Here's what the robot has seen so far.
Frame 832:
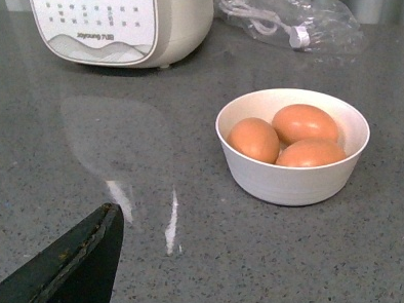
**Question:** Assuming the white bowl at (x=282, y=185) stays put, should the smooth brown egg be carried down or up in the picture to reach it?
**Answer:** Down

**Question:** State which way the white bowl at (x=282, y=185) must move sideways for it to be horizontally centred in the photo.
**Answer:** Left

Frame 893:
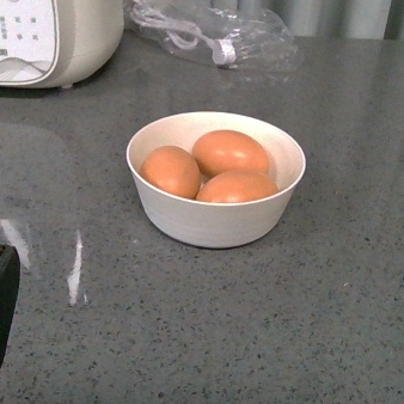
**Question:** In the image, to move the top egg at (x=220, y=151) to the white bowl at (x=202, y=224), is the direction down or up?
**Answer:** Down

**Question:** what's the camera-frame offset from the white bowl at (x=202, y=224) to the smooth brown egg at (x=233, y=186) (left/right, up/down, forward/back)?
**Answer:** 0.019 metres right, then 0.022 metres up, then 0.006 metres forward

